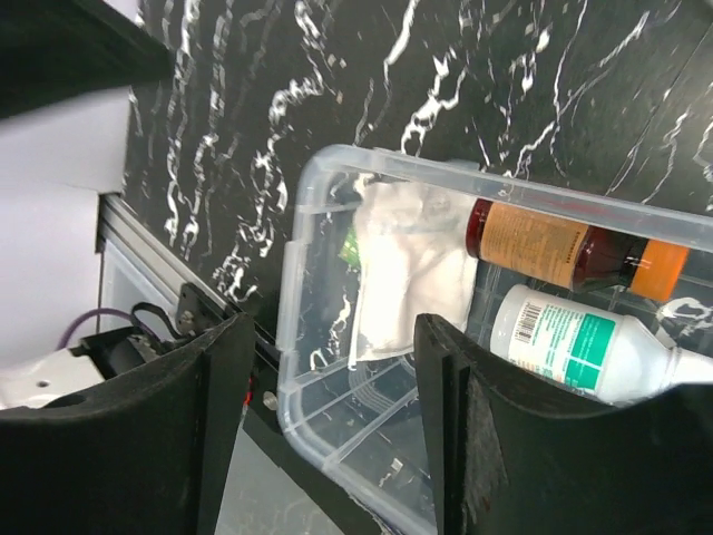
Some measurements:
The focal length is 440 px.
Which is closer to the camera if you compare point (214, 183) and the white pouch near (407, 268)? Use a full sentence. From the camera's viewpoint, the closer of point (214, 183) and the white pouch near (407, 268) is the white pouch near (407, 268).
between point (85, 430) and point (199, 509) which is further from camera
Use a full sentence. Of point (85, 430) and point (199, 509), the more distant from the viewpoint is point (199, 509).
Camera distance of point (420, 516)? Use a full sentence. The photo places point (420, 516) at a depth of 0.208 metres.
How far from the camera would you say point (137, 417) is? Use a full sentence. The depth of point (137, 417) is 0.066 metres.
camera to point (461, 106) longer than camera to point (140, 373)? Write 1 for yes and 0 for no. 1
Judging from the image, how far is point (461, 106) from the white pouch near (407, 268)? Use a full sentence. Point (461, 106) and the white pouch near (407, 268) are 0.116 metres apart.
